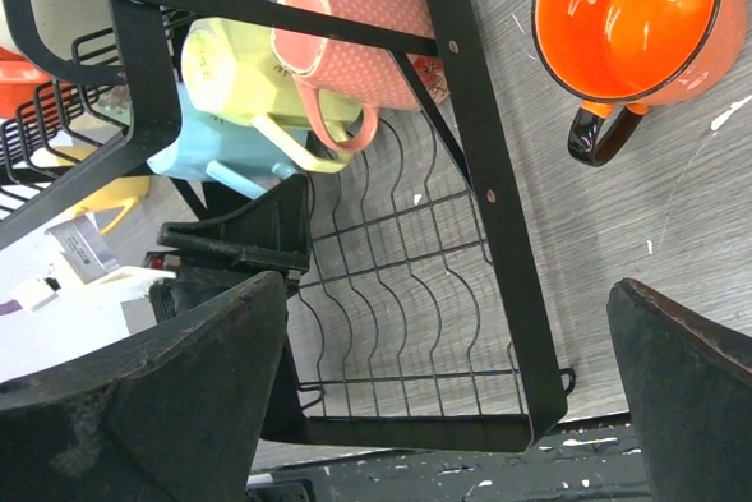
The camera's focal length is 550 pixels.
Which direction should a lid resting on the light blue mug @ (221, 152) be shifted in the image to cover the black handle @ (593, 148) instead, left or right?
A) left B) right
B
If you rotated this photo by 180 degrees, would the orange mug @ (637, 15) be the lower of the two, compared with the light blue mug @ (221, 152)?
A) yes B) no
A
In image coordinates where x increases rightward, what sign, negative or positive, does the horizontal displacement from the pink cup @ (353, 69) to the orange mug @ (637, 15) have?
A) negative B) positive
B
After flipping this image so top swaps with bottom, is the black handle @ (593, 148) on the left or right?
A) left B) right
B
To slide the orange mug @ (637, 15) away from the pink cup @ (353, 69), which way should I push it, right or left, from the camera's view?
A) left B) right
B
